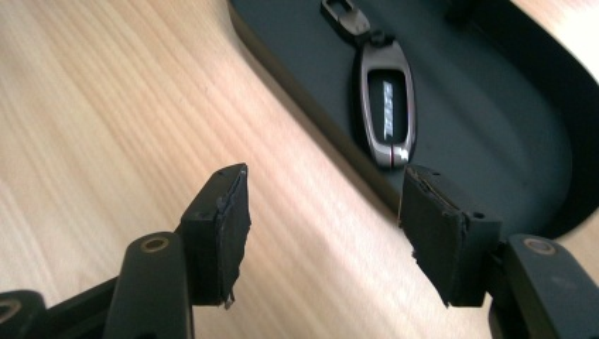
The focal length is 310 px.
In camera coordinates, the black oval tray near (507, 99) has a depth of 9 in.
Going straight from the small clasp near (345, 16) to point (26, 188) covers 10 in.
The small clasp near (345, 16) sits 9 in from the camera.
Relative to the camera, point (280, 48) sits at a depth of 9 in.
The camera sees the dark key fob near (386, 106) at a depth of 8 in.
Of the pair point (26, 188) and point (312, 27), the one farther out is point (312, 27).
In camera coordinates, point (560, 133) has a depth of 8 in.
